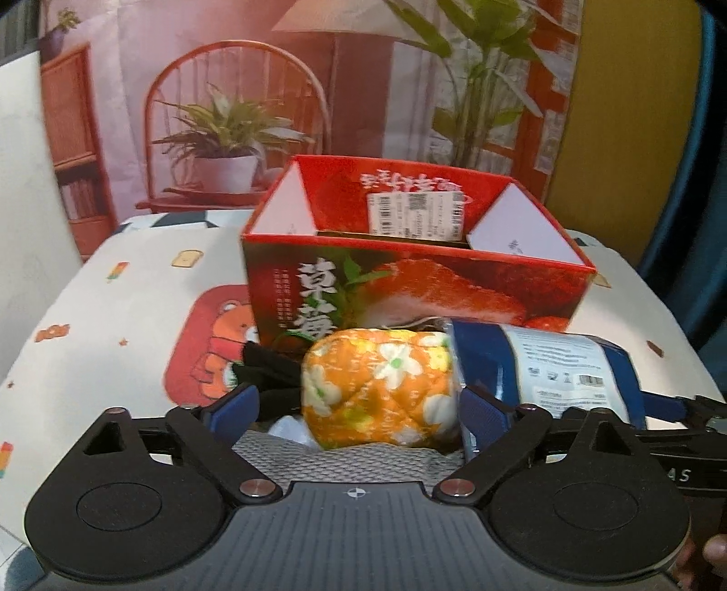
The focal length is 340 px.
Question: What margin of depth does the spot at 436,72 have over the spot at 561,354? A rough figure will do.
Answer: 316 millimeters.

Question: is the camera less than 270 millimeters away from the spot at 450,342
(Y/N)
Answer: Y.

Question: I'm checking: the spot at 490,44 further than 200 millimeters from the camera? (Y/N)
Answer: Y.

Question: Give the depth of the spot at 293,182 relative to the camera. A rough figure will do.
Answer: 390 millimeters.

